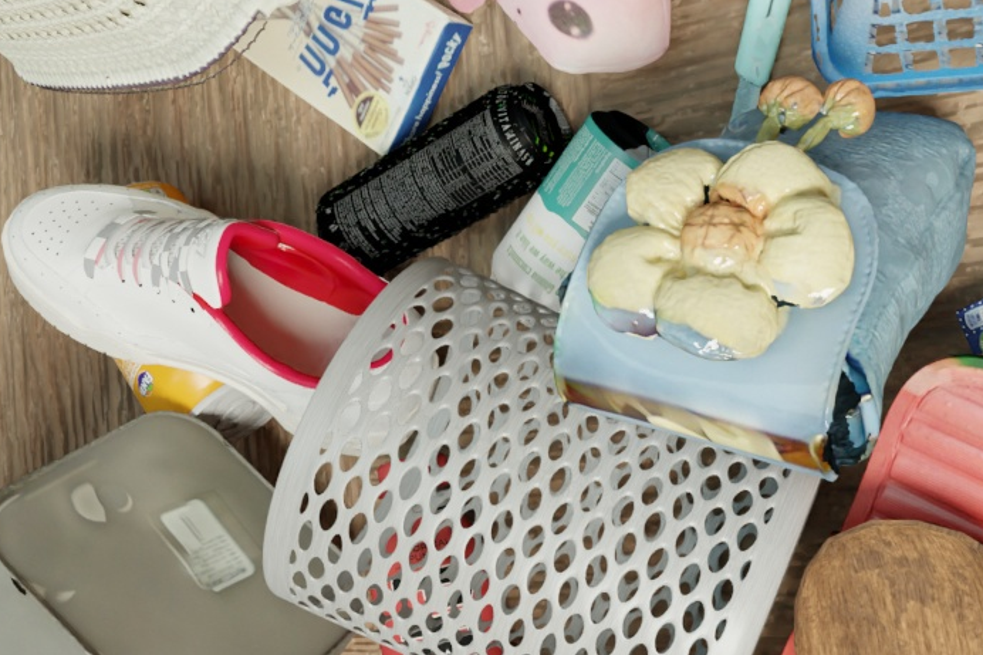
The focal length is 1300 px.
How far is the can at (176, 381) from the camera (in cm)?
71.9
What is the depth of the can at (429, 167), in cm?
65.0
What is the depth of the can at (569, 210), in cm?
60.9
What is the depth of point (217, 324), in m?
0.584
